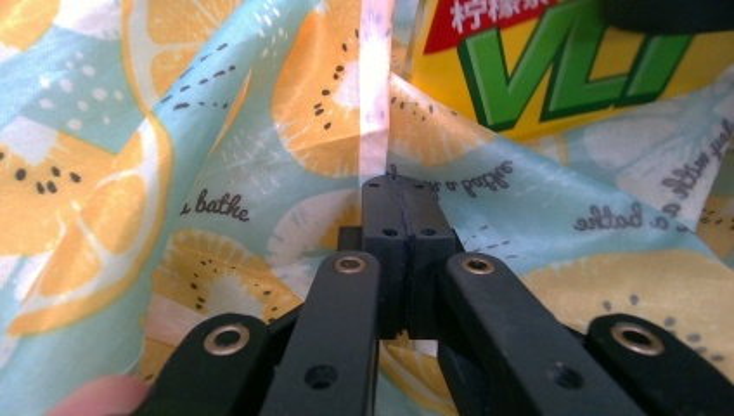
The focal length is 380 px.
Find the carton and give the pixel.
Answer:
(553,70)

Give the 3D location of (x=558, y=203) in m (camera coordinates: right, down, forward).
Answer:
(0.048, -0.001, 0.095)

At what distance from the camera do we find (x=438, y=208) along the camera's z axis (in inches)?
3.33

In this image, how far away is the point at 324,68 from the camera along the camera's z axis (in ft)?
0.33

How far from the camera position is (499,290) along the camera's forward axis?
0.06 metres

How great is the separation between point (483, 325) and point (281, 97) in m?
0.07

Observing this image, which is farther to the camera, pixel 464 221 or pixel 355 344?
pixel 464 221

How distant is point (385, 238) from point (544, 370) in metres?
0.04

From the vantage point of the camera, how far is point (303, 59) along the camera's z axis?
0.10 m

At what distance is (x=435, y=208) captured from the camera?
0.08 m

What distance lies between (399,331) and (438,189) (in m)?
0.04

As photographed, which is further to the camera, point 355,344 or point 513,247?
point 513,247

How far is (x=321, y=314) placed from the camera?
5.8cm

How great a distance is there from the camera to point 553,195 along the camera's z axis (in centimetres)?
9.4

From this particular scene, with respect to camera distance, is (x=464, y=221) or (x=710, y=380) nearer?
(x=710, y=380)

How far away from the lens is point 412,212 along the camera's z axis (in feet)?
0.27

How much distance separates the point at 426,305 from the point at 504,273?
19 millimetres

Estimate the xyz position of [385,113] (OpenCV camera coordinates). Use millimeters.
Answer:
(5, -25, 98)
